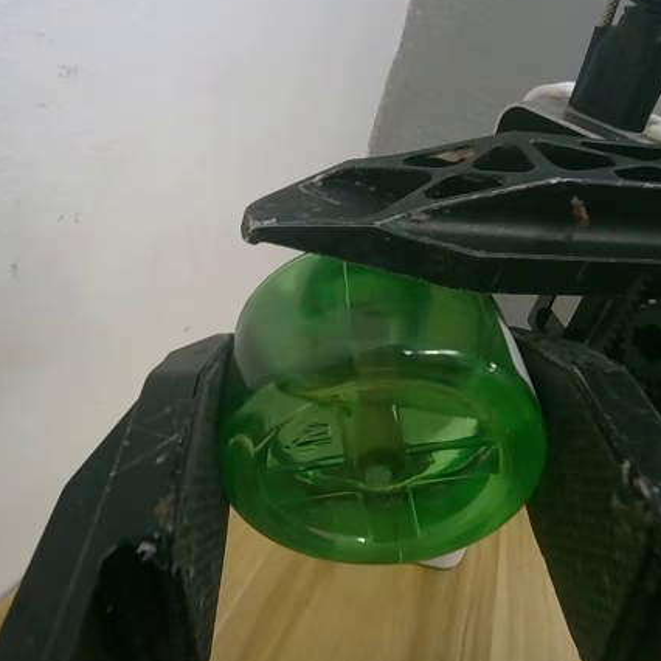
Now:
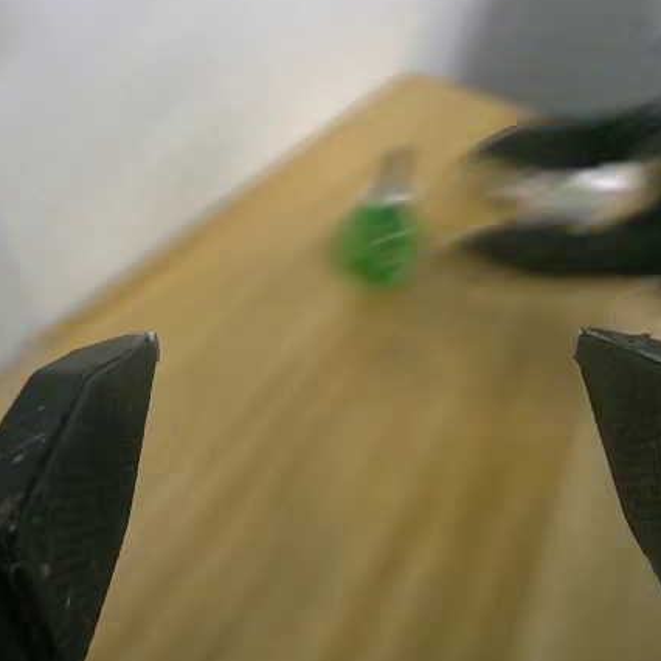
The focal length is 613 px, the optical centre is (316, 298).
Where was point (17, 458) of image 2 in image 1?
on the gripper
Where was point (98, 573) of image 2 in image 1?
on the gripper
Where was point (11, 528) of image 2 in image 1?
on the gripper
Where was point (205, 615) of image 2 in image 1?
out of view
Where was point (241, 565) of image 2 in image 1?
out of view
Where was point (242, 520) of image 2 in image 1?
out of view
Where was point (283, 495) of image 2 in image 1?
out of view
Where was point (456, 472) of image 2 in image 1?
out of view
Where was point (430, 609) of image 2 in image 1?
out of view
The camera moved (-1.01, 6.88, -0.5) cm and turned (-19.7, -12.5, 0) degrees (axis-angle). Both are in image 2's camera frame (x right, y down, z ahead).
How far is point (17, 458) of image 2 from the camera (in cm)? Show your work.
In image 1: it moves with the camera, so can't triangulate
Estimated depth ~ 6.3 cm
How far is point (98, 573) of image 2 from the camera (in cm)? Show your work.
In image 1: it moves with the camera, so can't triangulate
Estimated depth ~ 7.3 cm
